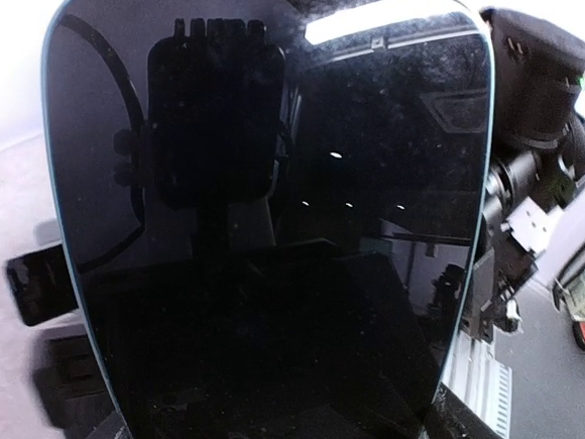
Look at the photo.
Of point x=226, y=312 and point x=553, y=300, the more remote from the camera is point x=553, y=300.
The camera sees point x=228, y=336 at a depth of 0.068 m.
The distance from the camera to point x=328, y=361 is 0.073 m.
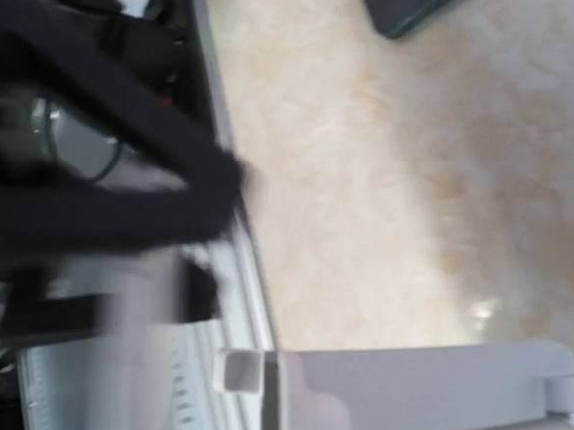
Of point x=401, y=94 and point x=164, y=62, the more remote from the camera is point x=164, y=62.
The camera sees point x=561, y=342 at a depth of 0.192 m.
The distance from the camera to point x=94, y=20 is 0.336 m.
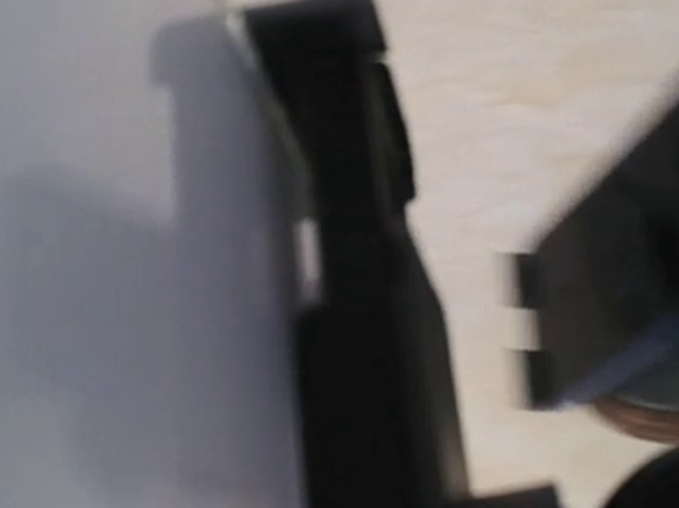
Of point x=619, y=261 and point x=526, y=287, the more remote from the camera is point x=526, y=287.
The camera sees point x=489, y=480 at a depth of 0.367 m.
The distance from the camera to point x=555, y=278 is 0.338 m.
